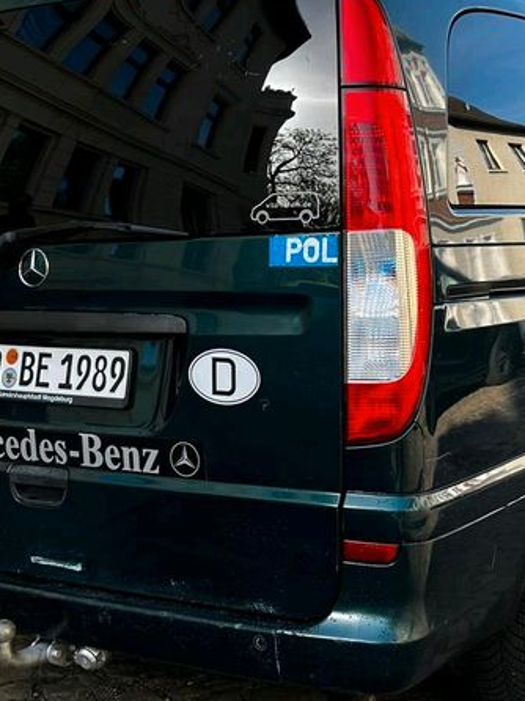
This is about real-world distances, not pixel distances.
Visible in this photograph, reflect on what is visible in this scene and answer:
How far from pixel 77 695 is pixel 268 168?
6.04 ft

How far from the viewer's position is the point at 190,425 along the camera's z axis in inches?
101

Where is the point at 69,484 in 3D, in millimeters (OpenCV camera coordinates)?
(-434, 300, 2745)

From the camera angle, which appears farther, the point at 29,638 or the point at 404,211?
the point at 29,638

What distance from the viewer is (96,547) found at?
273cm

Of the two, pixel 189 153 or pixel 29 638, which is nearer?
pixel 189 153

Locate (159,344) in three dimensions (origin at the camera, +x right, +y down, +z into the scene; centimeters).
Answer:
(-22, -1, 259)

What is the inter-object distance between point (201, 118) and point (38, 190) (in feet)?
1.51

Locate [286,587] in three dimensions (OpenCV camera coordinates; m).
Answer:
(0.05, 0.49, 2.50)

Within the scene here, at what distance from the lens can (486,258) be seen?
2.62 meters

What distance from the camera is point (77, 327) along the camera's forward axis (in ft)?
8.77

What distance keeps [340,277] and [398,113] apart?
36 centimetres

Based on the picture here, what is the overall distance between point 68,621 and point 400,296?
111 centimetres

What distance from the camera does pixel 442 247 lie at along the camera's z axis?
2.43 metres

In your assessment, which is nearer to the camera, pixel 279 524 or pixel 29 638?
pixel 279 524

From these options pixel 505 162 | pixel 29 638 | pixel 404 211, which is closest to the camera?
pixel 404 211

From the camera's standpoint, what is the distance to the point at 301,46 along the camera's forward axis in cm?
241

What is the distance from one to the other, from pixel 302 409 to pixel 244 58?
0.75 meters

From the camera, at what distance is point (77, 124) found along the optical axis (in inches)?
105

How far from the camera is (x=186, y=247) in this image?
251 cm

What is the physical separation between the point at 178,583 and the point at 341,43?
3.98 feet

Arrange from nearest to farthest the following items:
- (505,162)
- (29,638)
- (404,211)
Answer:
(404,211), (505,162), (29,638)

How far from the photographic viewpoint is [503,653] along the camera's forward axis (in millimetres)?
2967
